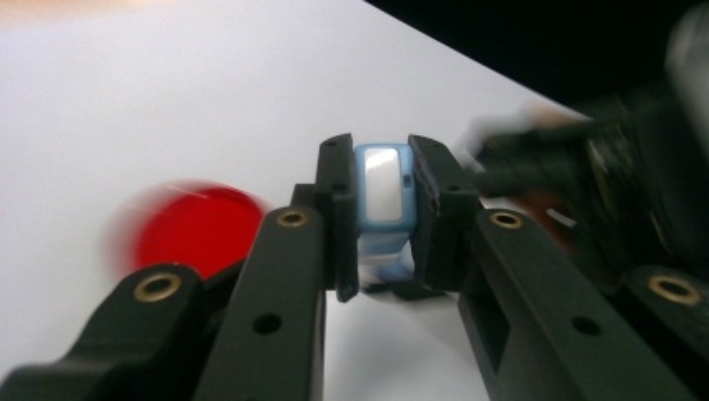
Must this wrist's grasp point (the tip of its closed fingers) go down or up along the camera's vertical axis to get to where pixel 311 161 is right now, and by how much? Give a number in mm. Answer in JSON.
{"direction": "up", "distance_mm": 23}

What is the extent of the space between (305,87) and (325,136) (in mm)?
62

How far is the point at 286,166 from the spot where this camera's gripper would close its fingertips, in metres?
0.152

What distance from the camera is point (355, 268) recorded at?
0.300ft

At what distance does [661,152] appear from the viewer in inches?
4.47

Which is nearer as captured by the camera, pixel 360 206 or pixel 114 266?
pixel 360 206

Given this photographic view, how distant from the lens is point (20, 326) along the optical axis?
0.495ft

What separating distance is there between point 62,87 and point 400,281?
0.256m

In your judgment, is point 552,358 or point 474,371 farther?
point 474,371

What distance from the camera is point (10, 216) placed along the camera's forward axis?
17.8 cm

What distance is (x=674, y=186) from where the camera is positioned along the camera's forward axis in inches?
4.37

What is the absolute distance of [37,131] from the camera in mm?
213

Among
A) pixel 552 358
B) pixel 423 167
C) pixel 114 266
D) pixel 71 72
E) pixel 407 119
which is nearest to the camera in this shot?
pixel 552 358

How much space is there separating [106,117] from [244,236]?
5.24 inches

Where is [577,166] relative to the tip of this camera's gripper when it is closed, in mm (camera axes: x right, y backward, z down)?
(79, -28, -8)

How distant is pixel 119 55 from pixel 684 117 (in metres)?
0.334

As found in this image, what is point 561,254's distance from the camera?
6.8 cm

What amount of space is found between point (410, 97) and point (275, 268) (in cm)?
31.3

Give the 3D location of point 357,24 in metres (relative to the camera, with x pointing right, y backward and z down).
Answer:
(0.003, -0.422, -0.206)

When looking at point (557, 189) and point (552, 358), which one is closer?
point (552, 358)

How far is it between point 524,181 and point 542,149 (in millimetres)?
14

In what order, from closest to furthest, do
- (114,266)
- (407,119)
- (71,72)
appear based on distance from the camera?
(114,266) → (71,72) → (407,119)

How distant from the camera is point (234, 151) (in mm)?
245

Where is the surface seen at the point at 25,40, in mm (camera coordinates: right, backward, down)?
(-234, -257, -114)

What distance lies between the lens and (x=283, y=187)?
23.6cm

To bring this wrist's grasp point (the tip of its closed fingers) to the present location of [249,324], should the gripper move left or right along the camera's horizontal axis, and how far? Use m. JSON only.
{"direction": "left", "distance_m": 0.020}

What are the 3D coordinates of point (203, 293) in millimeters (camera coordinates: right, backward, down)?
(-28, -66, 17)
